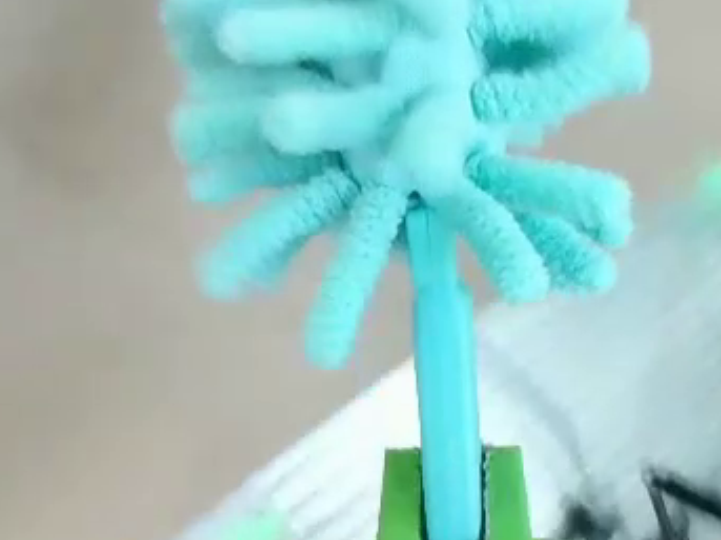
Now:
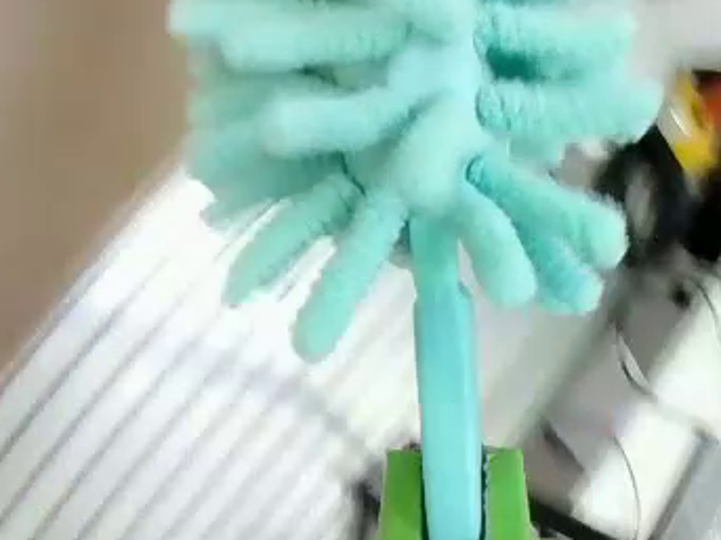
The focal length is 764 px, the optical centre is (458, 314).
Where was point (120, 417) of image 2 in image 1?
hidden
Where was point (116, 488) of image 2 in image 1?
hidden
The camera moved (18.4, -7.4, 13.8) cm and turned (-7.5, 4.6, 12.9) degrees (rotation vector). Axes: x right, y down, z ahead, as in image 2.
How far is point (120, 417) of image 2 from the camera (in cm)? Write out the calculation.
In image 1: hidden, so can't triangulate
Depth: about 51.5 cm
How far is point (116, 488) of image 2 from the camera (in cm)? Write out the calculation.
In image 1: hidden, so can't triangulate
Depth: about 52.2 cm
